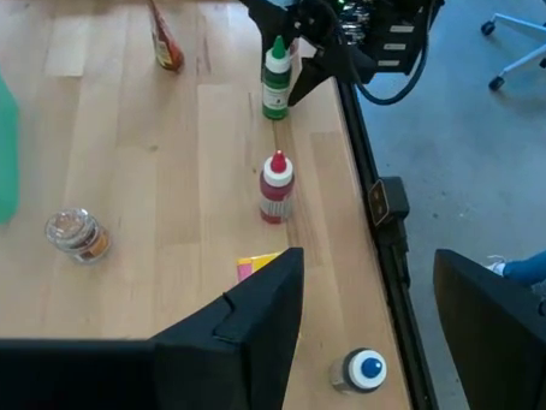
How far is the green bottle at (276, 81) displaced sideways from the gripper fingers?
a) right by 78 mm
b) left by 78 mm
b)
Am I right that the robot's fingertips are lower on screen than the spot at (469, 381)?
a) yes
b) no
b)
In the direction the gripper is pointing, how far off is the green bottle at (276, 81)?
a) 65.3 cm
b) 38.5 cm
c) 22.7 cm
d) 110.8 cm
b)
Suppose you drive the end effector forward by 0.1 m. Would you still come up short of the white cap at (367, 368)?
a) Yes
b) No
a)
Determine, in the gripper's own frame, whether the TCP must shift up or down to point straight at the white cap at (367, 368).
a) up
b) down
b)
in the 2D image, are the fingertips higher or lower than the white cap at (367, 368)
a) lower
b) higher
b)
